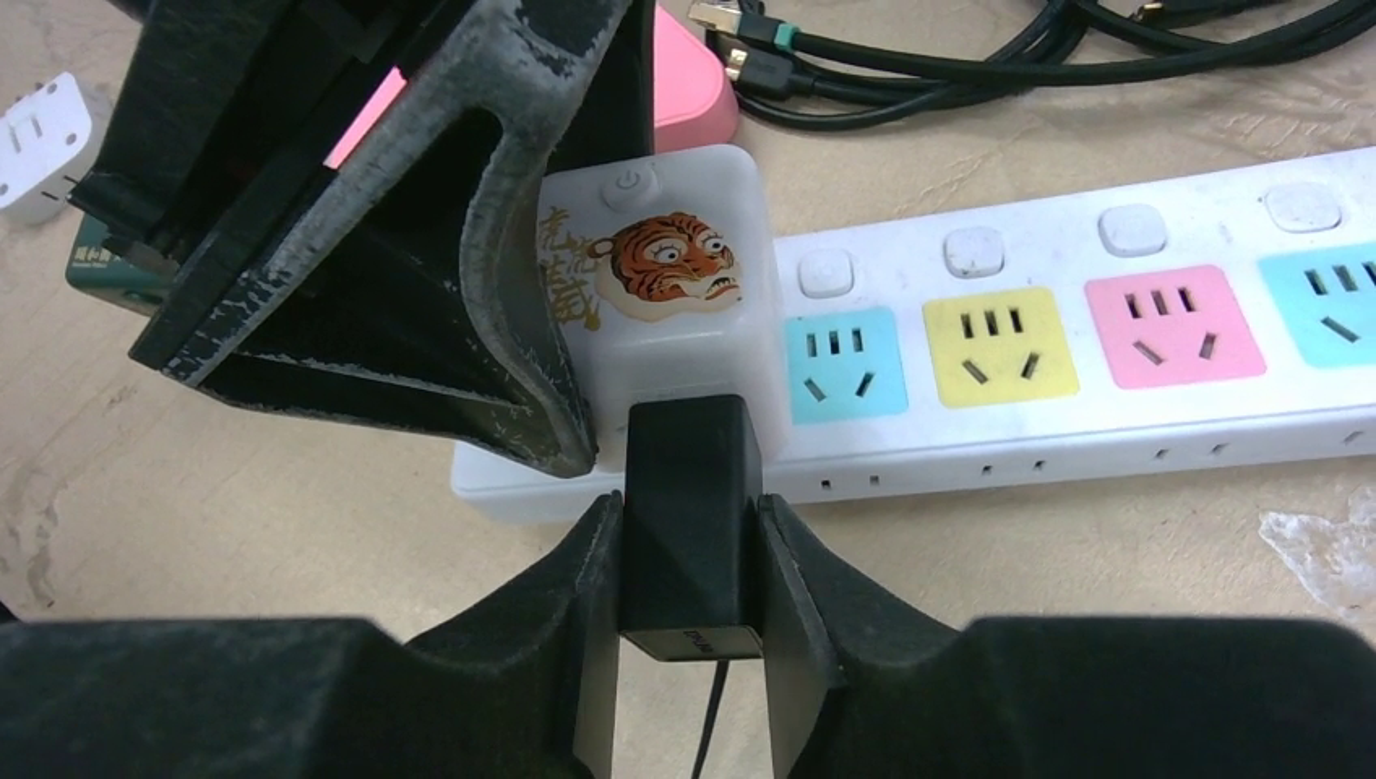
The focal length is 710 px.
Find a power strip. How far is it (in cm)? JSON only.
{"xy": [1120, 331], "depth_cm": 17.9}
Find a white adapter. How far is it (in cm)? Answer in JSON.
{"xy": [54, 122], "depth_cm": 32.1}
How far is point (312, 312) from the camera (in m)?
0.11
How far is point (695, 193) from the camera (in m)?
0.15
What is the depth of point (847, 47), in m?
0.24
